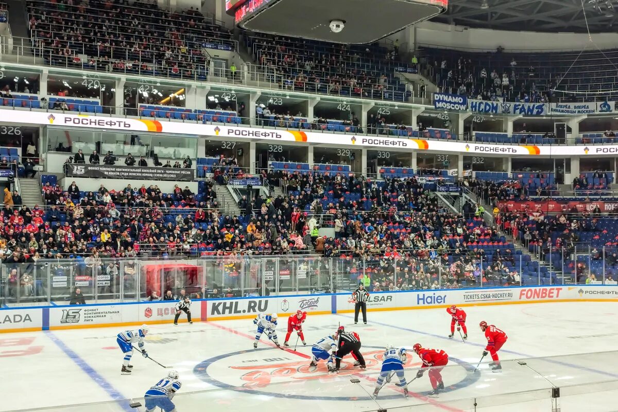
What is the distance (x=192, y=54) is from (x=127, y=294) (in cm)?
1864

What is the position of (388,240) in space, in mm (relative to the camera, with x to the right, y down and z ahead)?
(3747, 1613, 29734)

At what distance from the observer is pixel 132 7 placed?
36.1 meters

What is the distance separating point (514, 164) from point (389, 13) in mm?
39261

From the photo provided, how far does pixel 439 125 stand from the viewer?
45.1m

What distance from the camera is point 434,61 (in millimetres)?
45438

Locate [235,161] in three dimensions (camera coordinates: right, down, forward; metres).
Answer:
(-4.07, -2.45, 34.78)

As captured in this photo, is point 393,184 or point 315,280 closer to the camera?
point 315,280

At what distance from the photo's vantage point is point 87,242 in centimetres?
2358

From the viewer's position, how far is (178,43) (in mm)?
35531

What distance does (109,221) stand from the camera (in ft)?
81.6

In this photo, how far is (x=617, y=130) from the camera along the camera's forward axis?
1799 inches

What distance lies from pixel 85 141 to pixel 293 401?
27.2 meters

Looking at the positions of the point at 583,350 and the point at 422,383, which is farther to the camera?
the point at 583,350

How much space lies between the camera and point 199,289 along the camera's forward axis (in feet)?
72.1

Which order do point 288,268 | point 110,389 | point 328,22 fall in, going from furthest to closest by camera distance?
point 288,268 > point 110,389 > point 328,22

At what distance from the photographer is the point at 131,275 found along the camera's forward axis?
67.7 ft

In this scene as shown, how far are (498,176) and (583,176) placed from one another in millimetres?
5584

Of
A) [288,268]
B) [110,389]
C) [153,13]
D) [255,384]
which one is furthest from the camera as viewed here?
[153,13]

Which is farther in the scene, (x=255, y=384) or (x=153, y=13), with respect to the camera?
(x=153, y=13)

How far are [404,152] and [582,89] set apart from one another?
14.3 metres

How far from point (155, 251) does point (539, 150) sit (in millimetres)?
28864

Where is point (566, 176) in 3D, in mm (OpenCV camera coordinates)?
(18281, -2068, 44875)
